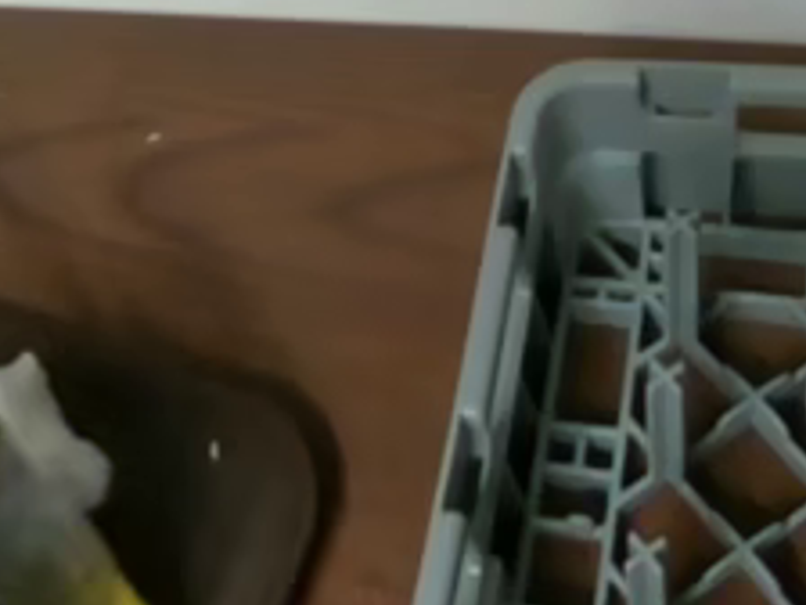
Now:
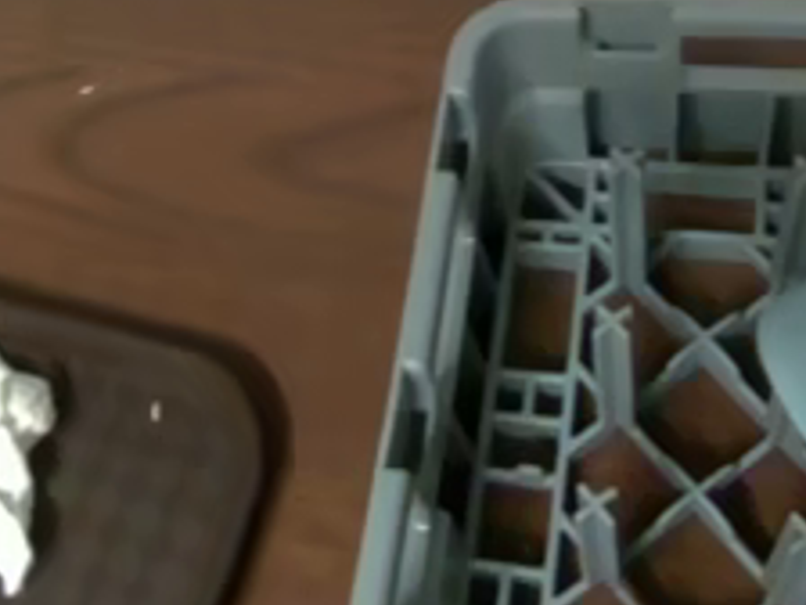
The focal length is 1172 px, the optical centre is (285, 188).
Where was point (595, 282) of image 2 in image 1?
[647, 339]
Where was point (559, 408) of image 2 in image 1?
[610, 461]
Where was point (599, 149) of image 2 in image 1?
[654, 210]
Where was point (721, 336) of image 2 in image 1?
[771, 397]
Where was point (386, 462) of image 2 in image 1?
[443, 505]
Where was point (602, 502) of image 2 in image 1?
[652, 551]
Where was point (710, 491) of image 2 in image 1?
[757, 548]
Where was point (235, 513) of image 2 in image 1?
[289, 552]
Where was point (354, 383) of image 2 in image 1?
[410, 430]
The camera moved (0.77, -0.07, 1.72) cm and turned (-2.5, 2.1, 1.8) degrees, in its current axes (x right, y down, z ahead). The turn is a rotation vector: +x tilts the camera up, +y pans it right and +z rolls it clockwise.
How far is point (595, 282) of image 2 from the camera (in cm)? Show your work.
Same point in image 1: (647, 339)
Lens distortion: small
Without the rotation = (647, 339) rotated by (2.5, -2.1, -1.8) degrees = (603, 275)
Shift in x = 603 - 595 = 8 px, too small to triangulate
Estimated depth ~ 42.5 cm
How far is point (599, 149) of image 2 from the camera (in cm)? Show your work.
Same point in image 1: (654, 210)
Lens distortion: small
Without the rotation = (654, 210) rotated by (2.5, -2.1, -1.8) degrees = (607, 148)
Shift in x = 607 - 599 = 8 px, too small to triangulate
Estimated depth ~ 43.9 cm
